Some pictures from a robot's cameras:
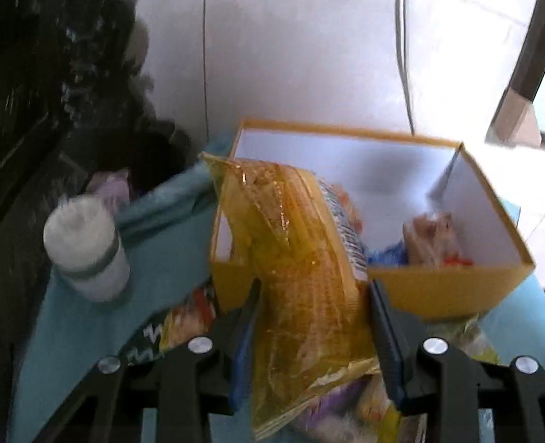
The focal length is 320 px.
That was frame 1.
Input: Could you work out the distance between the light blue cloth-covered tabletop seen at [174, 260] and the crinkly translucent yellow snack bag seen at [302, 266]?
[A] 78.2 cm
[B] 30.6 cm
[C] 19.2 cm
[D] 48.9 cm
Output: B
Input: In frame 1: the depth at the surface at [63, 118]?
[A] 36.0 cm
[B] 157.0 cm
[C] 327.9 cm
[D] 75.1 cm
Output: A
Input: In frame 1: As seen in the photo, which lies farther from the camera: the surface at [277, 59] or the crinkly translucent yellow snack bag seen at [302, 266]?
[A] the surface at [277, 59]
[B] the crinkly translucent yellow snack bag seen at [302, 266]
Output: A
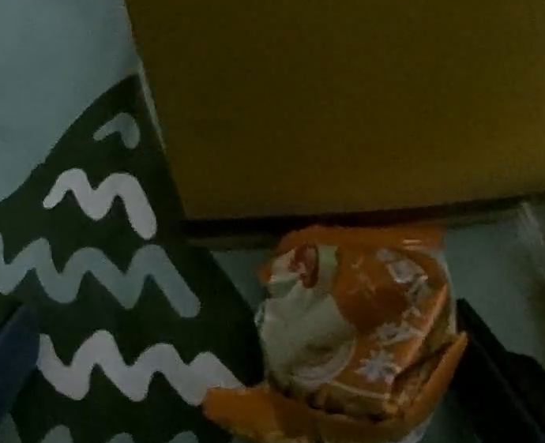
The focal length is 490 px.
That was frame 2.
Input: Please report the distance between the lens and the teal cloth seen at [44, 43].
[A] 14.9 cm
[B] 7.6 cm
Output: A
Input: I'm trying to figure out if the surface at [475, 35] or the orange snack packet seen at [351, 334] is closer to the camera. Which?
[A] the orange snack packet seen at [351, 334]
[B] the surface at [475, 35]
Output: B
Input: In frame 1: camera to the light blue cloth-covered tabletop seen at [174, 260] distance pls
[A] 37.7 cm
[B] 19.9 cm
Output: A
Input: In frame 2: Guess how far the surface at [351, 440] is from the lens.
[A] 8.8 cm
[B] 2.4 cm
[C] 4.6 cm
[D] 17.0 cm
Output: A
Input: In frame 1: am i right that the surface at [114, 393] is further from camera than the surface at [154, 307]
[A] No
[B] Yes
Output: A
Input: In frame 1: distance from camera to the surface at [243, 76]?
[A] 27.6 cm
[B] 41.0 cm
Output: B
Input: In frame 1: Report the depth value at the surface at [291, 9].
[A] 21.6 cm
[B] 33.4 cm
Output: B
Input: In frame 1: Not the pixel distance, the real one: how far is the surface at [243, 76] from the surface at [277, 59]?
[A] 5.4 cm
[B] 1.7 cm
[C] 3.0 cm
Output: A
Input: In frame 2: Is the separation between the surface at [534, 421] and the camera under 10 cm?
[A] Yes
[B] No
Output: A
